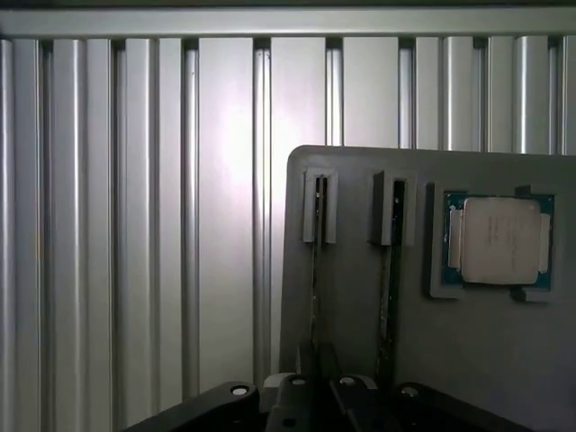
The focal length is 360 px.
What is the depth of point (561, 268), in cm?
17.4
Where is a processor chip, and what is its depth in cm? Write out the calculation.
Pixel: (499, 239)
Edges: (444, 238), (551, 242)
Apparent size = √((551 − 444)² + (242 − 238)²) = 107 px
Physical size ≈ 5.2 cm
Distance from the camera = focal length × physical size / apparent size = 360 × 5.2 / 107 = 17.5 cm
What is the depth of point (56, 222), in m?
0.195
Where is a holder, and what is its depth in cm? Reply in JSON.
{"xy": [360, 342], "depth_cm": 18.5}
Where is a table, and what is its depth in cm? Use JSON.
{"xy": [136, 225], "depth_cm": 19.5}
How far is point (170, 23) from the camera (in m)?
0.194
